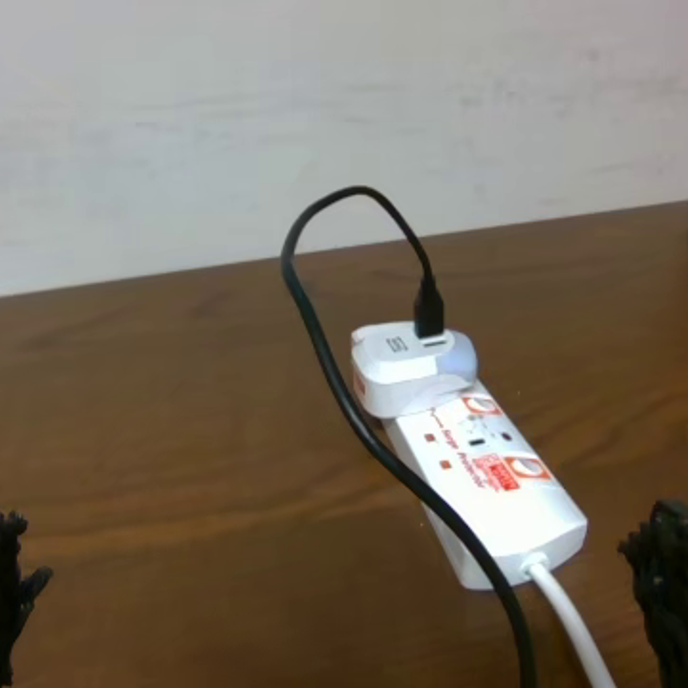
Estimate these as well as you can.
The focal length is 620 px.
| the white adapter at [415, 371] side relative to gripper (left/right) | right |
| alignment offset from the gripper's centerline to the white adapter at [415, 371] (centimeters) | right by 5.4 and down by 8.5 |
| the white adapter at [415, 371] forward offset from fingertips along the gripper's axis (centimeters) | 22.9 |
